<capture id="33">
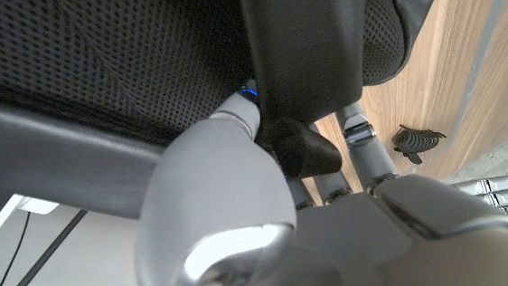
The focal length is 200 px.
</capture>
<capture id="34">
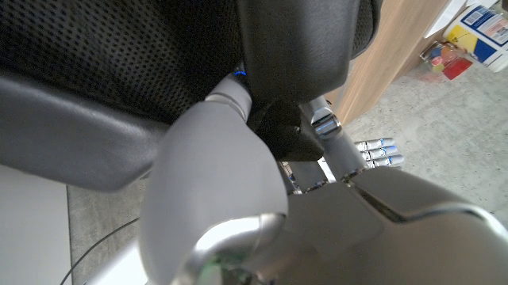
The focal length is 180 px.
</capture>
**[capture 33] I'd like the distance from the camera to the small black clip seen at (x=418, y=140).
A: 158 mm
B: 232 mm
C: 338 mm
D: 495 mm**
C: 338 mm

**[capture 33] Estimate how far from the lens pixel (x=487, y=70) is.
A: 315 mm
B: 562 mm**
A: 315 mm

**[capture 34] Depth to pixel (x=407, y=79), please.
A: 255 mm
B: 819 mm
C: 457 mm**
B: 819 mm

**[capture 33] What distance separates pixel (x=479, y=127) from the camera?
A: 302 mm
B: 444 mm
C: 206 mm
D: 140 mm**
B: 444 mm

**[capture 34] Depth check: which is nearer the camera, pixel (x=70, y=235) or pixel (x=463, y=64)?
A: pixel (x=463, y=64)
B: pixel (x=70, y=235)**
A: pixel (x=463, y=64)

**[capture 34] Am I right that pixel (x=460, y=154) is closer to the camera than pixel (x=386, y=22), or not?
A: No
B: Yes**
A: No

